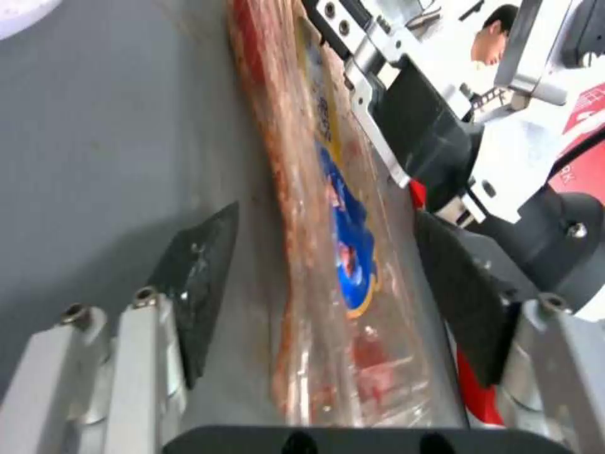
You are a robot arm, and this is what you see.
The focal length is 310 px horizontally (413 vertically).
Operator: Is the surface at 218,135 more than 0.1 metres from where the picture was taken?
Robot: yes
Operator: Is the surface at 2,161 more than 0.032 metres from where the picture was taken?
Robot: yes
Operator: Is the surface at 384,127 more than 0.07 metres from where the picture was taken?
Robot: yes
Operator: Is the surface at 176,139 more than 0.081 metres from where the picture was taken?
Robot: yes
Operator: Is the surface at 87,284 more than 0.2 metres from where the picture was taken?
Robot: no
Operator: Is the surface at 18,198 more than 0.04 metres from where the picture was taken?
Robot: yes
